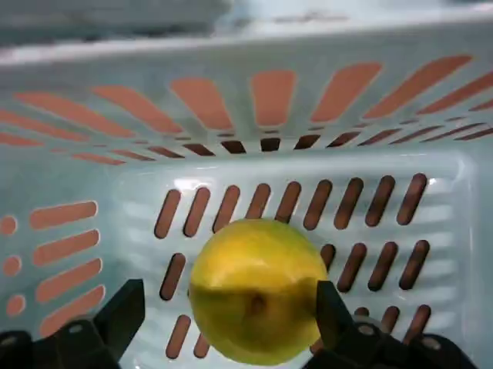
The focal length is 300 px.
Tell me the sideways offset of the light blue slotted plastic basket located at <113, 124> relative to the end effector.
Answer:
left 4 cm
